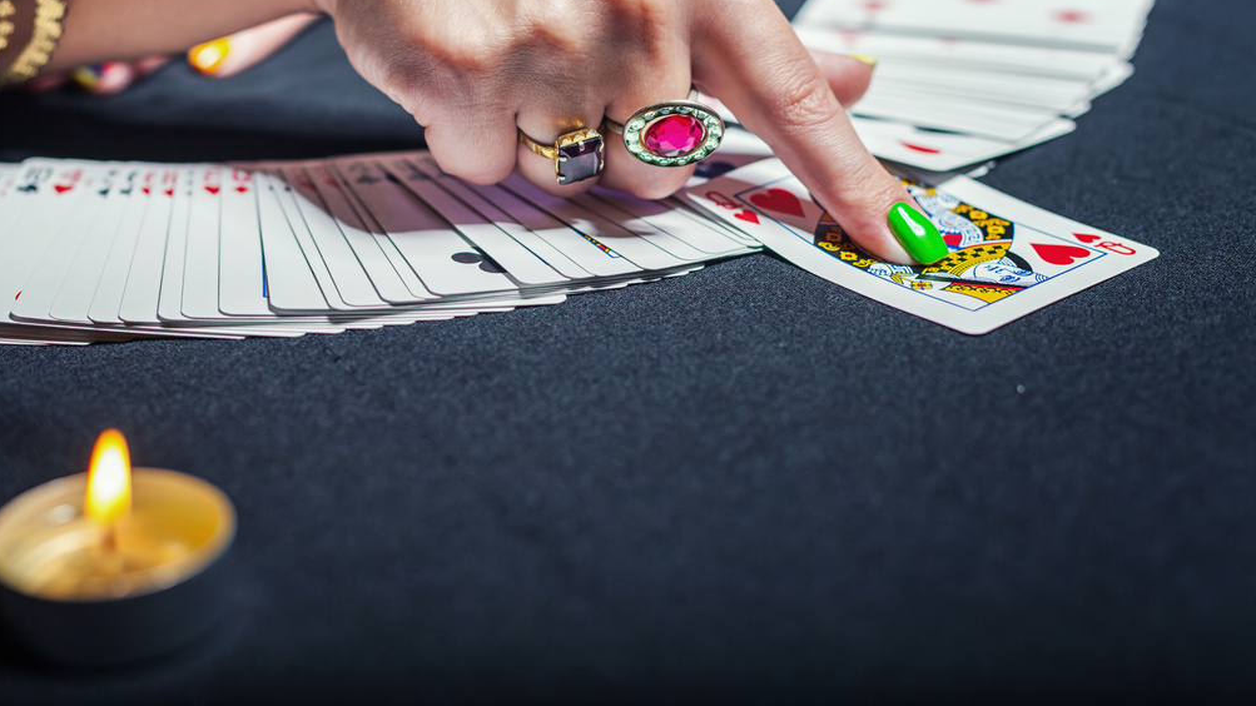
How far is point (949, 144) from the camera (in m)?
0.564
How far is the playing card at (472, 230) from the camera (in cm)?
53.0
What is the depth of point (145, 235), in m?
0.522
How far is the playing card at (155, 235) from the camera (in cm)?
51.8
